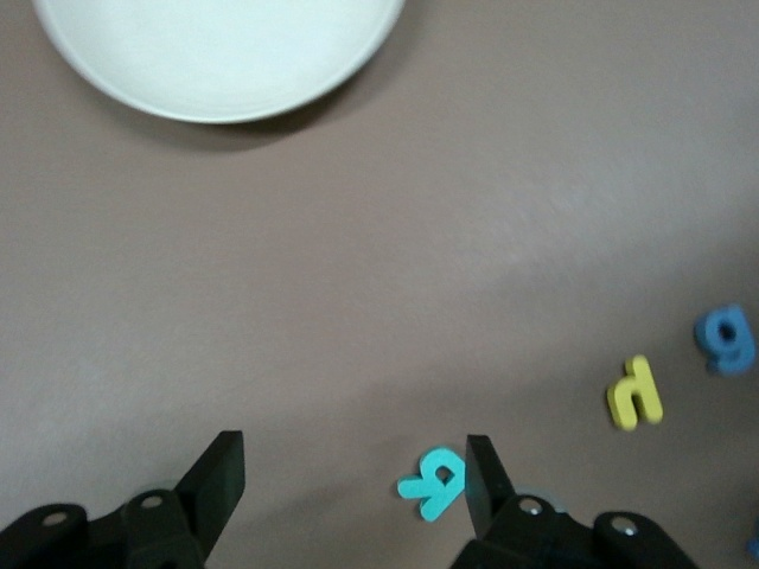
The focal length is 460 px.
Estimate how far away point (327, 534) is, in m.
0.237
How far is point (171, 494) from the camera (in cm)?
11.7
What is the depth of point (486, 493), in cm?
12.2
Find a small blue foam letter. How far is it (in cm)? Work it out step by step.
Position in the image: (724, 332)
Opposite edges: (715, 309), (736, 373)
Size in the image = sqrt((736 - 715)^2 + (373 - 309)^2) = 67 px
Physical size ≈ 3.5 cm
Distance from the camera = focal length * physical size / size in the image = 460 * 3.5 / 67 = 24.0 cm
